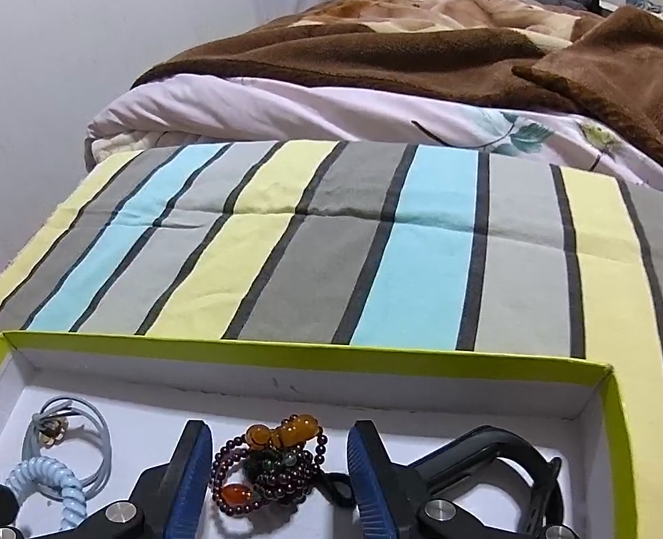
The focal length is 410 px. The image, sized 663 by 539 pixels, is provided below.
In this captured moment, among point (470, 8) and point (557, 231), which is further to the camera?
point (470, 8)

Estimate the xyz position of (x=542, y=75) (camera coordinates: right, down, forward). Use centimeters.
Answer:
(26.0, -24.1, 41.4)

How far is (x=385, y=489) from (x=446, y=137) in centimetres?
37.4

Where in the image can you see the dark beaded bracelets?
(272, 472)

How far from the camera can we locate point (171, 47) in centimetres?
128.0

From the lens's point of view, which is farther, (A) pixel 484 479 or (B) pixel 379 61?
(B) pixel 379 61

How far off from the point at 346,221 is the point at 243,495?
15.4 cm

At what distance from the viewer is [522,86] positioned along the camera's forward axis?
0.43m

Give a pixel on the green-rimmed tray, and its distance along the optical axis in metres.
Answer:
(299, 352), 0.134 metres

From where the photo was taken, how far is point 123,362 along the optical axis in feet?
0.52

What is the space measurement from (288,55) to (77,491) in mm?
613

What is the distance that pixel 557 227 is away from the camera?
0.20m

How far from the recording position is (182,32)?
1.29 meters

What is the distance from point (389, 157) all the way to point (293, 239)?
0.323 feet

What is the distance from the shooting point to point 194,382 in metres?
0.15

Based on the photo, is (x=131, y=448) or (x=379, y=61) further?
(x=379, y=61)

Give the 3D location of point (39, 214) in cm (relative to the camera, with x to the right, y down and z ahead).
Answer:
(-88.3, -20.3, 103.2)

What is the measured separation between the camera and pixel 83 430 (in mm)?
150

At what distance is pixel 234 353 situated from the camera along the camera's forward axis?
0.14 meters
